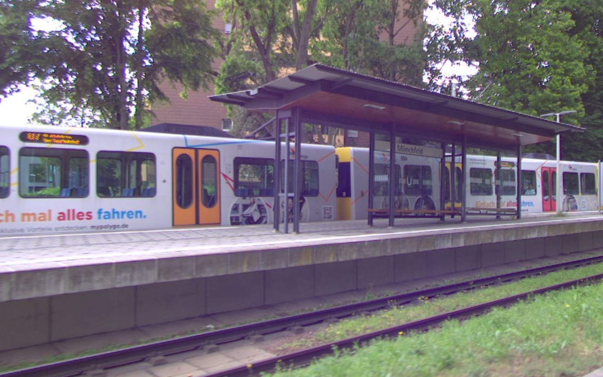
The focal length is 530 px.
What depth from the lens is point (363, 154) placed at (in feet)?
61.1

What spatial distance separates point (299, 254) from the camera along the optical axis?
925cm

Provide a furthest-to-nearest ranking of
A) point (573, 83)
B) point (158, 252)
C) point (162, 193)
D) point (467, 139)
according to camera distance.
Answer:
point (573, 83)
point (467, 139)
point (162, 193)
point (158, 252)

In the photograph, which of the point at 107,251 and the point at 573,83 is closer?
the point at 107,251

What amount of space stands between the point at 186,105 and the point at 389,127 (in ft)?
109

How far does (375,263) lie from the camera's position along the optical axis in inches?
453

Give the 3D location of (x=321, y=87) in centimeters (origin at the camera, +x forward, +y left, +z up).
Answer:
(1142, -44, 209)

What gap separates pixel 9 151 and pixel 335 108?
7407 mm

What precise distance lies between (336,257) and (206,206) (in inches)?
305

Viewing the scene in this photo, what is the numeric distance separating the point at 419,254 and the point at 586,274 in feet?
13.4

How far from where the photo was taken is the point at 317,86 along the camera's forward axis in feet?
37.9

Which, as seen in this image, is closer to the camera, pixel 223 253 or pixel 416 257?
pixel 223 253

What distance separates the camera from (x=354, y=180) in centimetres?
1839

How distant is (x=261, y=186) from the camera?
677 inches

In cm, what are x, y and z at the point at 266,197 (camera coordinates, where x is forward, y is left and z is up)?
(1606, 104, -27)

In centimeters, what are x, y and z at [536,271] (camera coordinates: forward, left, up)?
(1330, -592, -199)

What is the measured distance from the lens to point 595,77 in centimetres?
3501

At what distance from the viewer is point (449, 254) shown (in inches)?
523

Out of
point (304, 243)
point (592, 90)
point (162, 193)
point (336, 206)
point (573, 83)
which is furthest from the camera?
point (592, 90)

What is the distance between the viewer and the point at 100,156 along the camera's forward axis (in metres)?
15.5

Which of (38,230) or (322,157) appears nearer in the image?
(38,230)

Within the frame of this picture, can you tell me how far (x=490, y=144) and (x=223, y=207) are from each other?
900 cm

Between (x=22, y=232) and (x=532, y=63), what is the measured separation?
1246 inches
